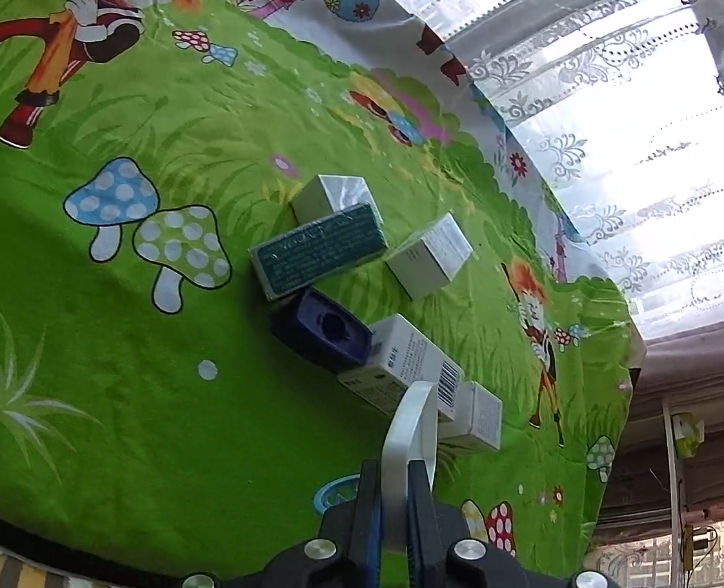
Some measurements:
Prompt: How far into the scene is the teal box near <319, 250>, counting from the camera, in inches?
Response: 8.2 inches

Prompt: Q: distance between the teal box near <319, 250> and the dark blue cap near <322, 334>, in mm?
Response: 44 millimetres

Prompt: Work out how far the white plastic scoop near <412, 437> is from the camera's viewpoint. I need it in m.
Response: 0.103 metres

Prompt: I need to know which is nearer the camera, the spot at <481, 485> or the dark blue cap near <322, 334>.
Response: the dark blue cap near <322, 334>

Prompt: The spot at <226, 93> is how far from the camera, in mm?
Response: 263 millimetres

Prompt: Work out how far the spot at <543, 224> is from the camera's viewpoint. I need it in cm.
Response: 63.1 centimetres

